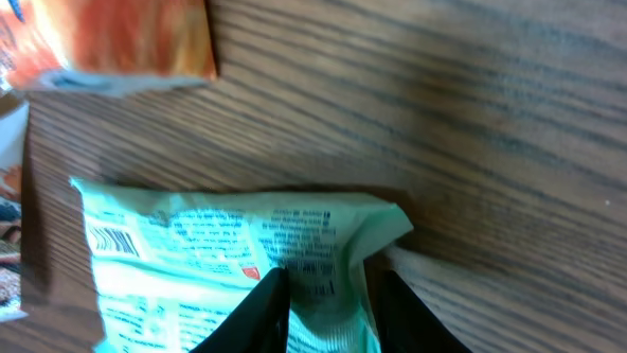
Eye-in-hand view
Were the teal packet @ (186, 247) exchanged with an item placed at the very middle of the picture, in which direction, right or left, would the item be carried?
left
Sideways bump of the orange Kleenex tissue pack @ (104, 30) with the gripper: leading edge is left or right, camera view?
left
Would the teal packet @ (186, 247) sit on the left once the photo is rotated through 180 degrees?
no
